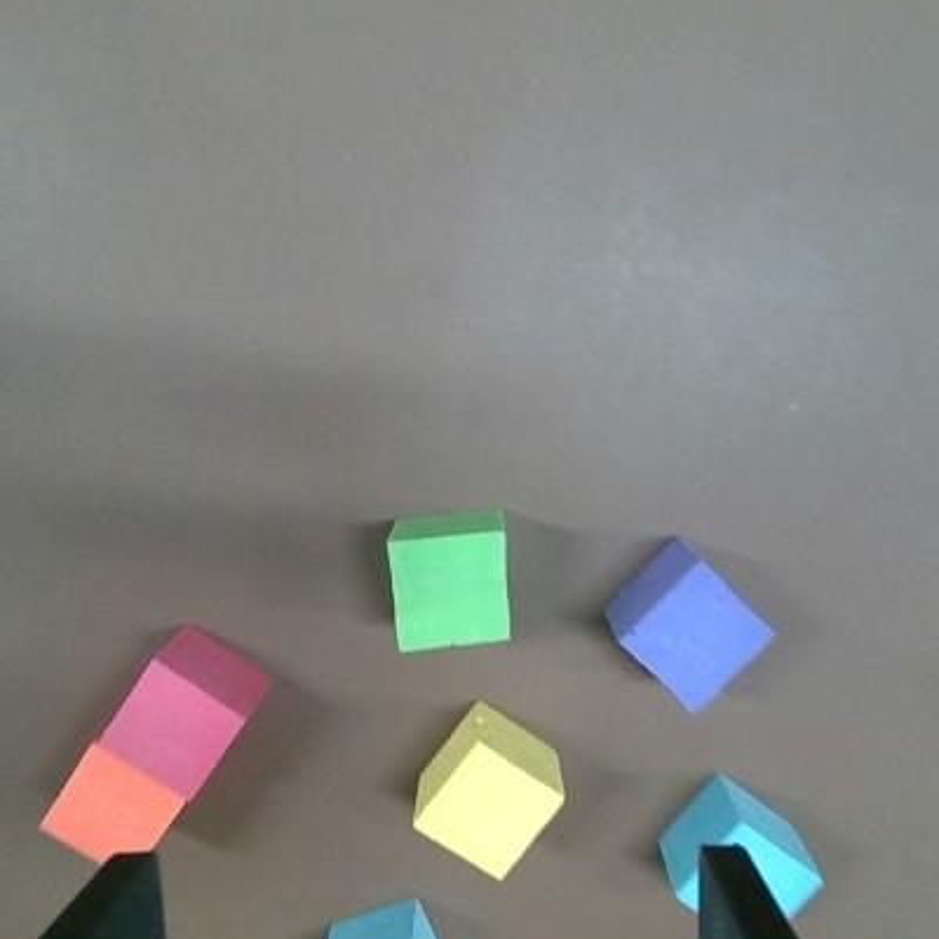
<question>Is the gripper's aim off the yellow matte foam cube located at [491, 787] by no more than 5 cm?</question>
<answer>Nope.</answer>
<question>Are you pointing at the green block located at [449, 559] closely enough that the miss is under 2.9 cm?</question>
<answer>Yep.</answer>
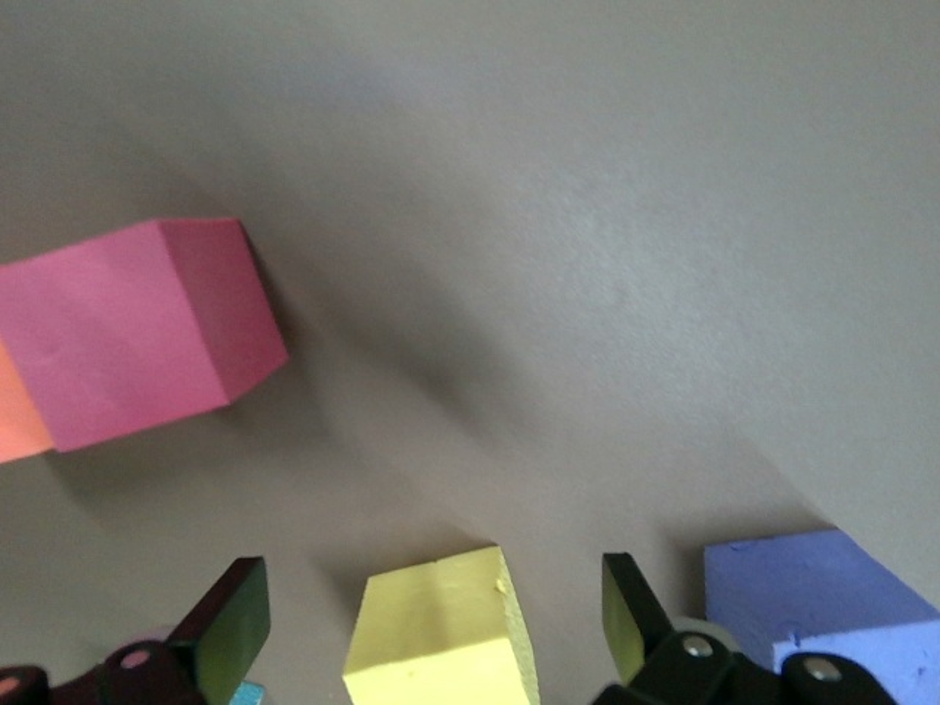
<question>Is the gripper's aim off the yellow matte foam cube located at [442, 638] by no more than 2 cm?</question>
<answer>Nope.</answer>
